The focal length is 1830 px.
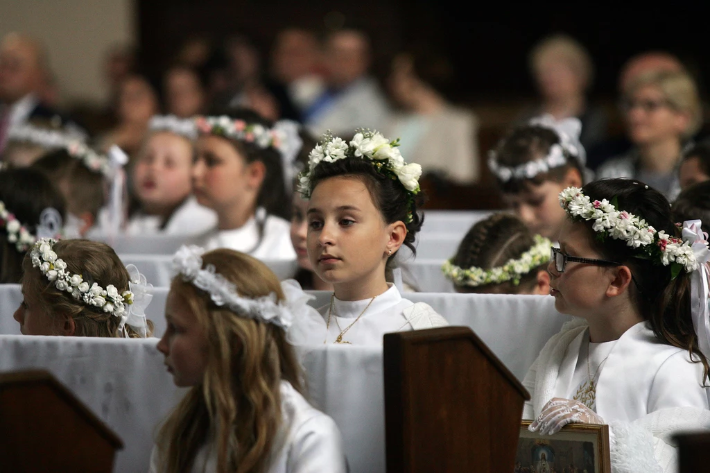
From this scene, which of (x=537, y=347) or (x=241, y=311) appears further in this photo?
(x=537, y=347)

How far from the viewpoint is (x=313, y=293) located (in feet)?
18.6

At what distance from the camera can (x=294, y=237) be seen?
6.62m

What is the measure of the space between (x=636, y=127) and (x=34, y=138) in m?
3.82

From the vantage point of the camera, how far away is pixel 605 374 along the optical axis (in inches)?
188

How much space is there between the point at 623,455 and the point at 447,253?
13.7 ft

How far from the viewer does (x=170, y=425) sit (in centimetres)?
410

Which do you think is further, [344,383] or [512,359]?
[512,359]

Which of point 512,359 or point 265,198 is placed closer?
point 512,359

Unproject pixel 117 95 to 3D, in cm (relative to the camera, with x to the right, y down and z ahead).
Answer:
(-219, -130, 1684)

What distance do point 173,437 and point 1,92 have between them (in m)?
12.6

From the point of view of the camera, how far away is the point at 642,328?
489 cm

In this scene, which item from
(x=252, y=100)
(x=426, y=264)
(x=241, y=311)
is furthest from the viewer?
(x=252, y=100)

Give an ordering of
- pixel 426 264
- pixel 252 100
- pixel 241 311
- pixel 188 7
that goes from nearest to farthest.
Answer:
pixel 241 311 → pixel 426 264 → pixel 252 100 → pixel 188 7

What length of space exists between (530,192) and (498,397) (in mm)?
3838

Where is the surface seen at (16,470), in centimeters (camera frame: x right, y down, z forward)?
(-67, 46, 360)

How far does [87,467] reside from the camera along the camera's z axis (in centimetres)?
368

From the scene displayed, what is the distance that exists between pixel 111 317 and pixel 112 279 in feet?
0.36

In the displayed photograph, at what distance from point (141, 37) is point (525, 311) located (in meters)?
14.1

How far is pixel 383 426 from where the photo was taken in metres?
4.20

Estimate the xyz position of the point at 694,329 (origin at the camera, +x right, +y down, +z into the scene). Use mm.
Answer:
(893, 245, 4801)

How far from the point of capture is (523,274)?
6.12m

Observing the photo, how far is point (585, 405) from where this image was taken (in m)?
4.66
